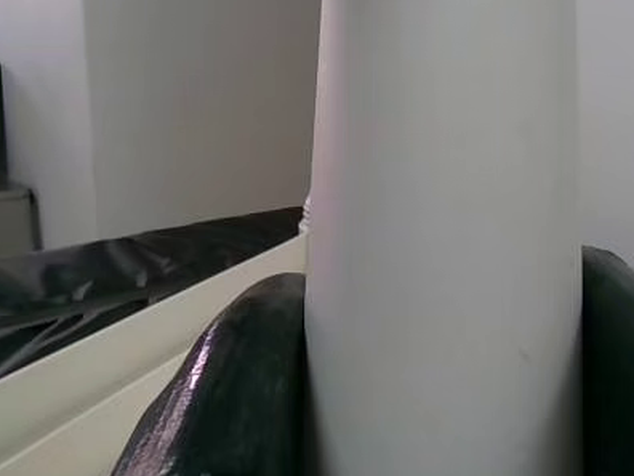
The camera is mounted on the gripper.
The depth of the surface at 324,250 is 79 millimeters.
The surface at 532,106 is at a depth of 73 millimeters.
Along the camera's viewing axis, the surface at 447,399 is 68 millimeters out.
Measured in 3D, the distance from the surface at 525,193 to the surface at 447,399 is 25 millimeters.
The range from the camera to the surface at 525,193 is 71 millimeters.
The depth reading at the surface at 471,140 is 71 millimeters.
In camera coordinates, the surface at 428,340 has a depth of 69 millimeters.
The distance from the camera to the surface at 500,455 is 68 millimeters.
